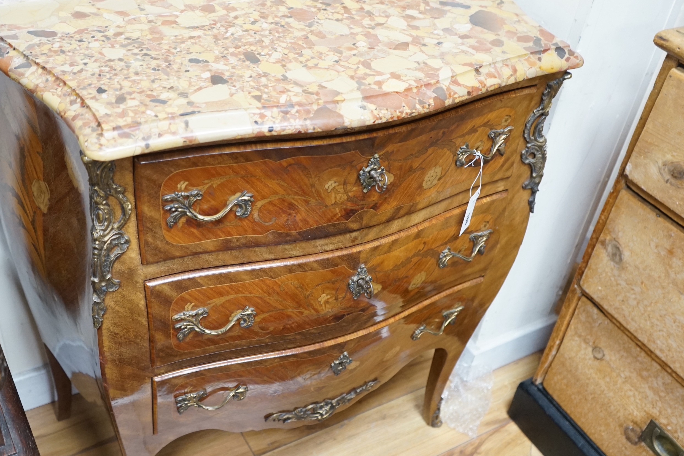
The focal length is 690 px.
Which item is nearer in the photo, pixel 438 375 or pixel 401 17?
pixel 401 17

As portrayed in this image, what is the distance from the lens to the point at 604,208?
1.20m

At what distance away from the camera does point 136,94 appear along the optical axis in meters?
0.72

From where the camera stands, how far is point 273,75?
793 millimetres

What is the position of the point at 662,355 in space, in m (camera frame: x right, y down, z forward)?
(0.53, 0.21, 1.16)

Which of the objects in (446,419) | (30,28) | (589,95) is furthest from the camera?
(446,419)

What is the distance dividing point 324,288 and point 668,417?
0.68m

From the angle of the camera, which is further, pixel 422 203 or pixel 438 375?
pixel 438 375

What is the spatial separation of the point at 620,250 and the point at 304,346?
0.57 metres

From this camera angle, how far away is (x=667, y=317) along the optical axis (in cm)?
113

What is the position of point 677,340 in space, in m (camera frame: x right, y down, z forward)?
(0.54, 0.18, 1.12)

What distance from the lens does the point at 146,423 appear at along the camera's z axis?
3.18 ft

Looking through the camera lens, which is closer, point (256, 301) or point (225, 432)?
point (256, 301)

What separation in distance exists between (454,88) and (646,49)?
1.91 ft

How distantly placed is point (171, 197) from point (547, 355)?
95 centimetres

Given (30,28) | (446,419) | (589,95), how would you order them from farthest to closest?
(446,419) → (589,95) → (30,28)

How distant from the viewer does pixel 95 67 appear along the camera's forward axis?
0.76 m

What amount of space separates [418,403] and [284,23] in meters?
0.93

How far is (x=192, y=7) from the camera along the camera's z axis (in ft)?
3.06

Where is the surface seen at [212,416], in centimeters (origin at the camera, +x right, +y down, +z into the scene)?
(-19, 28, 101)

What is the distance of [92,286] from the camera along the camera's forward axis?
78 cm

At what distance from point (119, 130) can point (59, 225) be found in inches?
8.6

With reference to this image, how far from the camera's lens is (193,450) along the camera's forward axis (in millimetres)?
1365
